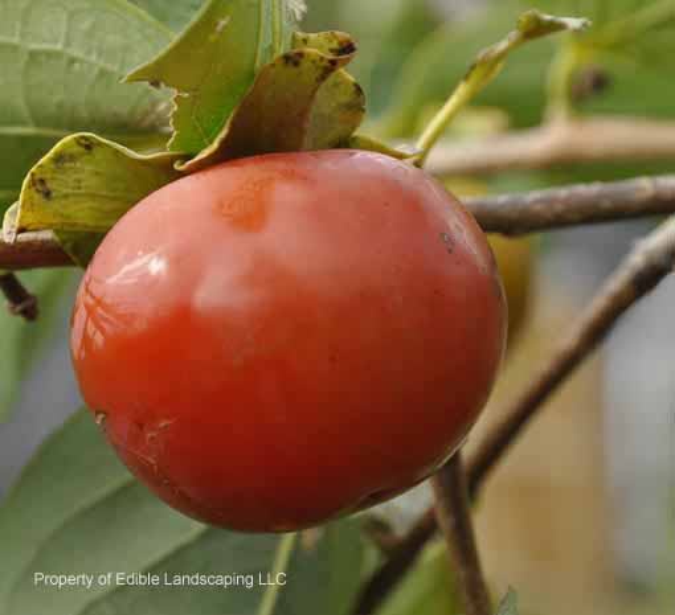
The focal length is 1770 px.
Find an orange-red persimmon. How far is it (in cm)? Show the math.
Location: (290, 337)
Endpoints: (84, 389), (500, 286)
Size in pixels = sqrt((500 - 84)^2 + (389 - 286)^2) = 429 px
Real size ≈ 7.0 cm
Distance from the camera = focal length * real size / size in pixels = 1770 * 7.0 / 429 = 28.9 cm
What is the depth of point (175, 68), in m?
0.31
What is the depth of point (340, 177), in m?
0.30
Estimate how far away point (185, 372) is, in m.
0.28
